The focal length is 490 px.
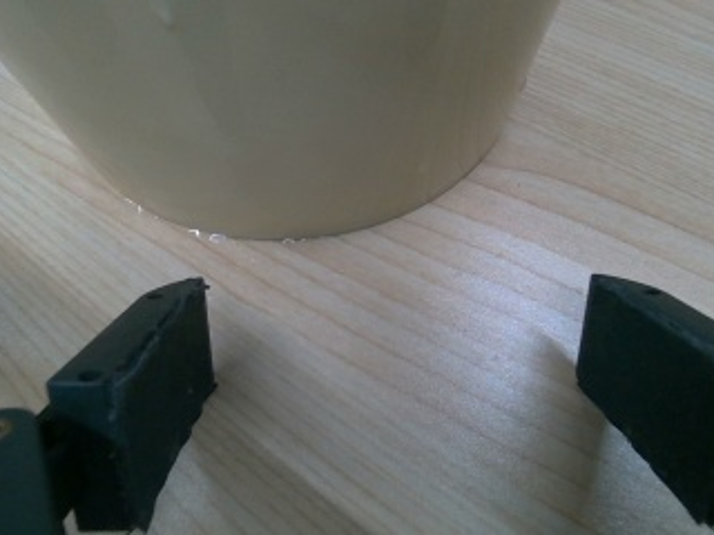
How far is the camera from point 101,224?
0.122m

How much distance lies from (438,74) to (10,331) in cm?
10.6

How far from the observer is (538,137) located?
0.447 ft

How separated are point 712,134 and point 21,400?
187 mm

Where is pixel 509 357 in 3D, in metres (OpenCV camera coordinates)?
(0.033, 0.019, 0.105)

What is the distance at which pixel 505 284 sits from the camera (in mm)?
114

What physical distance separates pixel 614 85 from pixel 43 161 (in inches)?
6.58

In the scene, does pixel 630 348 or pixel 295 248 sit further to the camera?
pixel 295 248

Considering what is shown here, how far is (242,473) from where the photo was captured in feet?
0.306

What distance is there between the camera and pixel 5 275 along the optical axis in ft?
0.375

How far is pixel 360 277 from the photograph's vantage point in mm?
114

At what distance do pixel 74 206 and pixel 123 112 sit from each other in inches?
2.03

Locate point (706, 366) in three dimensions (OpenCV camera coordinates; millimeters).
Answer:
(46, 13, 64)

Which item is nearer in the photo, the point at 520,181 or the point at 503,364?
the point at 503,364

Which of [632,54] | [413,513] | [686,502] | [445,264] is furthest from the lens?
[632,54]

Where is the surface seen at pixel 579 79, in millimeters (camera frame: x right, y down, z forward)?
(68, -58, 148)

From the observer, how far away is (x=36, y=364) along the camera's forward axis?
104 millimetres

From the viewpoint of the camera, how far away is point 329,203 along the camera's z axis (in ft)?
0.351

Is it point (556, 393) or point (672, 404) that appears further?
point (556, 393)

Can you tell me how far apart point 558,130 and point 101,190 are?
0.415ft

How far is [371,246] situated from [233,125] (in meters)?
0.047

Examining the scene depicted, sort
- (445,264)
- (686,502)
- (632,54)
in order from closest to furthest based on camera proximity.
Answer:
(686,502)
(445,264)
(632,54)

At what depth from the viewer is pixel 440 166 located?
113 millimetres
